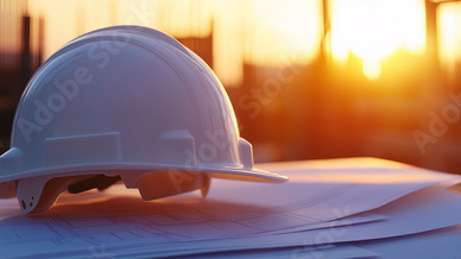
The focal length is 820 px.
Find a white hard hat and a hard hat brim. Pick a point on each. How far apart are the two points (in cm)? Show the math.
White hard hat: at (122, 124), depth ≈ 75.6 cm
Hard hat brim: at (115, 169), depth ≈ 74.3 cm
Gap in the image plane ≈ 4.1 cm
Depth gap = 75.6 − 74.3 = 1.3 cm
Distance = √(gap in the image plane² + depth gap²) = √(4.1² + 1.3²) = 4.3 cm
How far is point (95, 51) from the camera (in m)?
0.798
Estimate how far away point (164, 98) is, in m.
0.775
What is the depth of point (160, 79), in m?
0.783
